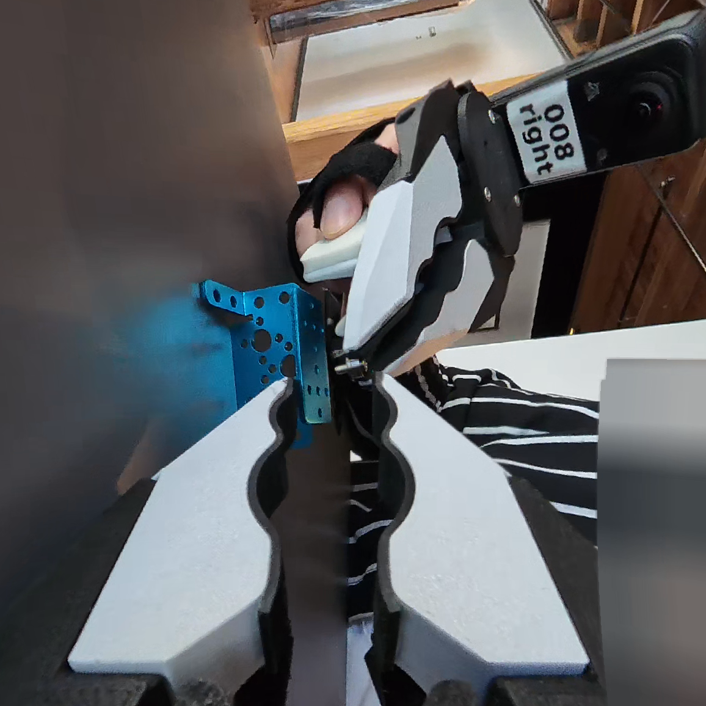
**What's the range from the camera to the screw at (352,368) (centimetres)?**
About 16.0 cm.

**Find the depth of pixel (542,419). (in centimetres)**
39.5 cm, roughly.

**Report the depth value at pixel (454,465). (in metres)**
It's about 0.096 m away.

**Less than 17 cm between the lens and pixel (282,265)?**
Nope

